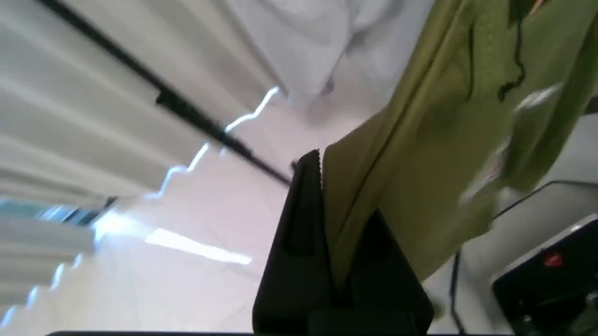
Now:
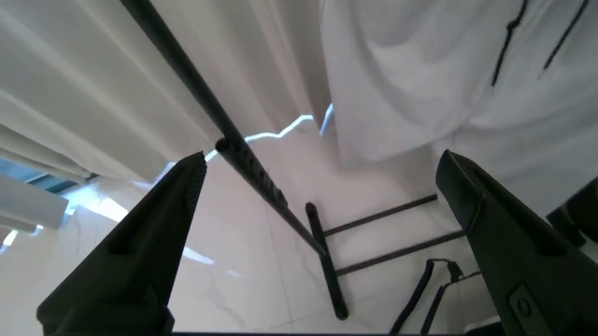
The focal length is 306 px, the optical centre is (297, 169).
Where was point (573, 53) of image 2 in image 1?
out of view
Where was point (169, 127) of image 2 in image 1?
[156, 135]
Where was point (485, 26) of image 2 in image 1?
out of view
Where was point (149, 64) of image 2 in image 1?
[118, 82]
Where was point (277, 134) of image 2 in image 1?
[253, 115]
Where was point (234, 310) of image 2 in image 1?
[254, 271]
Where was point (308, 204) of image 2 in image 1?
[293, 163]
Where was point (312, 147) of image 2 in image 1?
[285, 114]
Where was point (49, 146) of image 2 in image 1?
[63, 182]
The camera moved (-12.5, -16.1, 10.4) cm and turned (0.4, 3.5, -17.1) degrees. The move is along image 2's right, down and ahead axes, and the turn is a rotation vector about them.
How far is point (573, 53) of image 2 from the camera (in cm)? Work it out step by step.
In image 1: out of view, so can't triangulate
Depth ≈ 32.5 cm
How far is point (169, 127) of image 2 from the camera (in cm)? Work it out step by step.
In image 1: (156, 135)
Lens distortion: small
With the camera's turn undone = (156, 135) rotated by (-0.4, -3.5, 17.1) degrees = (150, 92)
Shift in y = 92 - 127 = -35 px
Pixels from centre = 92 - 169 = -77 px
Depth = (focal length * move down - pixels from centre * move ahead) / shift = (306 * (-16.1) - (-77) * 10.4) / (-35) = (-4926.6 - (-800.8)) / (-35) = -4125.8 / (-35) = 117.9 cm
